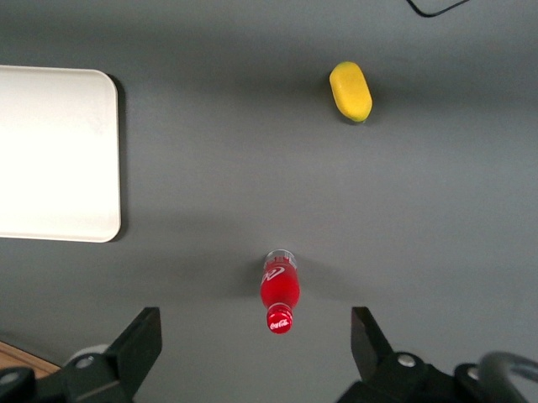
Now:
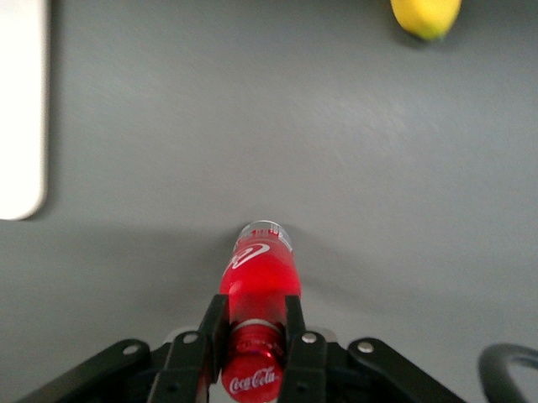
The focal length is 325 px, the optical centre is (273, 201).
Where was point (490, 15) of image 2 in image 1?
[397, 101]
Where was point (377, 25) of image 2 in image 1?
[326, 110]
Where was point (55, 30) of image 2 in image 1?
[121, 123]
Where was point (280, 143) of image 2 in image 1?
[268, 188]
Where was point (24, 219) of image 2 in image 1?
[108, 242]
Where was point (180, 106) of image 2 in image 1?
[203, 167]
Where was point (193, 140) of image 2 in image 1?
[213, 188]
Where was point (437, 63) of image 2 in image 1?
[366, 132]
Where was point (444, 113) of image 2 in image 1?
[371, 164]
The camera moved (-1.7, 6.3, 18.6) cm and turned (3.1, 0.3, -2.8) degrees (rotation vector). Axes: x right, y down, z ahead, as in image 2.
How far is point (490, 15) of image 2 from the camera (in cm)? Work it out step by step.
In image 1: (397, 101)
Lens distortion: small
Corrected for the turn = (397, 101) rotated by (-3.1, -0.3, 2.8) degrees = (398, 126)
Shift in y = 126 - 15 = 111 px
Pixels from centre = 126 - 201 = -75 px
Depth = (focal length × move down - pixels from centre × move ahead) / shift = (325 × 6.3 - (-75) × 18.6) / 111 = (2047.5 - (-1395)) / 111 = 3442.5 / 111 = 31.0 cm
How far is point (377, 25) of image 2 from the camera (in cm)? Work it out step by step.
In image 1: (326, 110)
Lens distortion: small
Corrected for the turn = (326, 110) rotated by (-3.1, -0.3, 2.8) degrees = (327, 131)
Shift in y = 131 - 25 = 106 px
Pixels from centre = 131 - 201 = -70 px
Depth = (focal length × move down - pixels from centre × move ahead) / shift = (325 × 6.3 - (-70) × 18.6) / 106 = (2047.5 - (-1302)) / 106 = 3349.5 / 106 = 31.6 cm
